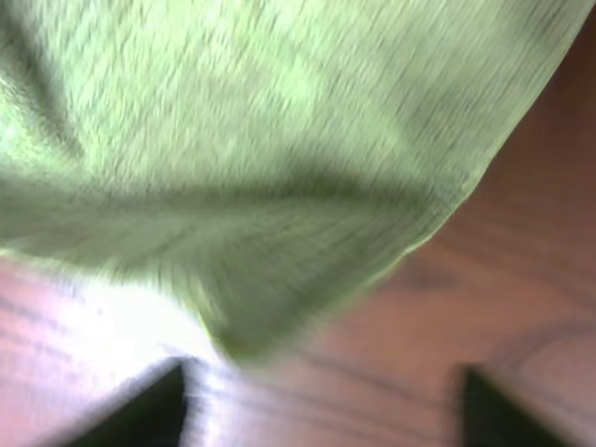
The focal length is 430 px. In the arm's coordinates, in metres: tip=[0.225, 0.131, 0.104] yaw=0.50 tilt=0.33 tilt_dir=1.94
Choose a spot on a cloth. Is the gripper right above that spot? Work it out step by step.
Cloth: pixel (212, 150)
Where the gripper would land: (312, 285)
Error right in the image ≈ -0.046 m
Error up in the image ≈ 0.064 m
Image right, in the arm's axes = (cos(yaw), sin(yaw)) = (cos(0.50), sin(0.50)) = (0.878, 0.479)
Image up, in the arm's axes = (-sin(yaw), cos(yaw)) = (-0.479, 0.878)
Move = error right × image right + error up × image up = -0.046 × (0.878, 0.479) + 0.064 × (-0.479, 0.878) = (-0.071, 0.034) m
New position = tip + move = (0.225, 0.131) + (-0.071, 0.034) = (0.154, 0.165) m
Length of the move = √((-0.071)² + 0.034²) = 0.079 m
Lined up (within 0.02 m)? 0.079 ≥ 0.02, so no
